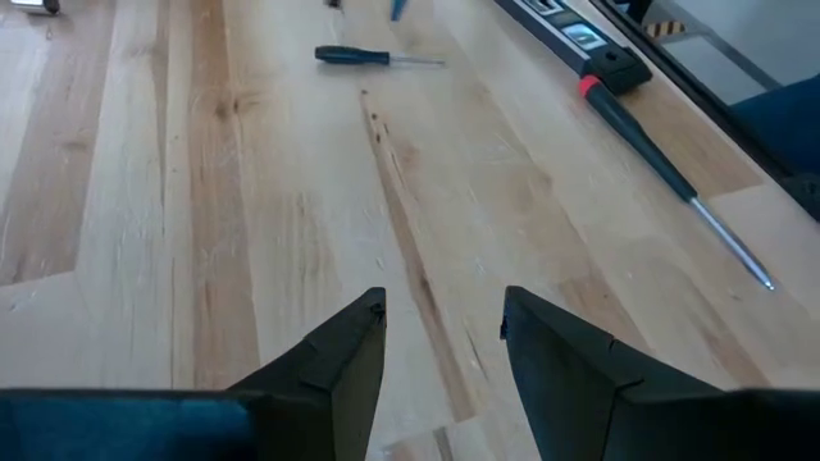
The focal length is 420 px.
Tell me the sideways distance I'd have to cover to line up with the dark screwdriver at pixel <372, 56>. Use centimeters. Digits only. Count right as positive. -4.2
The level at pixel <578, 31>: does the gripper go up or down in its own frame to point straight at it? up
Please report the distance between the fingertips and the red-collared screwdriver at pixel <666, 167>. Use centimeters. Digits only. 21.2
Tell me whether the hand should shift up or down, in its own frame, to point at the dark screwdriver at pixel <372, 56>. up
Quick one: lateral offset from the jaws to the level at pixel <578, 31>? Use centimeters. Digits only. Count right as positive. +11.8
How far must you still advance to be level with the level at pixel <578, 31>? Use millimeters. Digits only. 259
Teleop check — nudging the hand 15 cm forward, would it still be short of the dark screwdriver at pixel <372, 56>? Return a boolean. true
